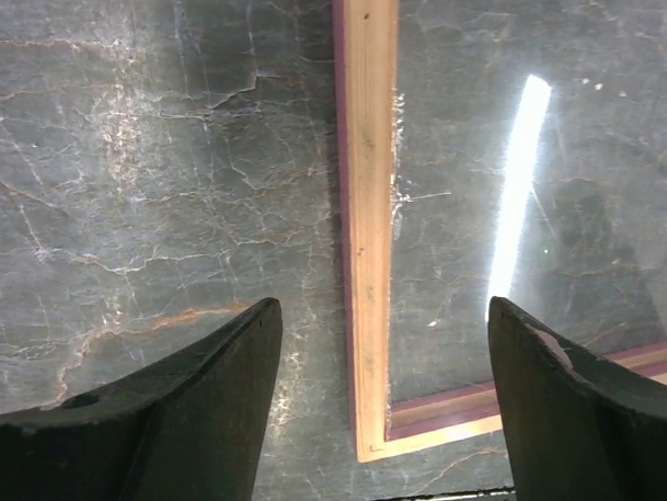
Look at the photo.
true distance pixel [154, 73] to pixel [395, 14]:
7.9 cm
more distant: pixel [136, 60] or pixel [353, 297]:
Pixel [353, 297]
far object pixel [145, 329] vs pixel [154, 73]:
Pixel [145, 329]
line length pixel [136, 60] to pixel [15, 403]:
15.9 cm
which nearer pixel [173, 433] or pixel [15, 403]:
Pixel [173, 433]
real distance pixel [353, 297] to pixel [145, 329]:
8.9 cm
